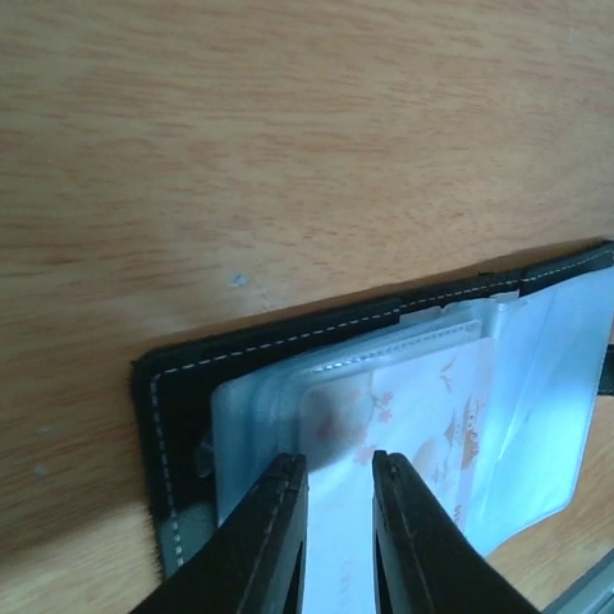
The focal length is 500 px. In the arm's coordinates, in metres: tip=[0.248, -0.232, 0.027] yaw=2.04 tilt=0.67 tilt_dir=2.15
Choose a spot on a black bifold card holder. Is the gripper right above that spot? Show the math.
Black bifold card holder: pixel (175, 377)
Where the gripper would land: (322, 463)
Offset right in the picture ≈ -0.023 m
Offset up in the picture ≈ 0.023 m
Picture right, in the arm's axes = (cos(yaw), sin(yaw)) = (cos(2.04), sin(2.04)) = (-0.452, 0.892)
Picture up, in the arm's axes = (-sin(yaw), cos(yaw)) = (-0.892, -0.452)
Move = offset right * picture right + offset up * picture up = -0.023 * (-0.452, 0.892) + 0.023 * (-0.892, -0.452) = (-0.010, -0.031) m
Target = tip + move = (0.248, -0.232) + (-0.010, -0.031) = (0.238, -0.263) m
Length of the move = sqrt((-0.010)^2 + (-0.031)^2) = 0.033 m
Lined up (within 0.02 m)? 0.033 >= 0.02, so no
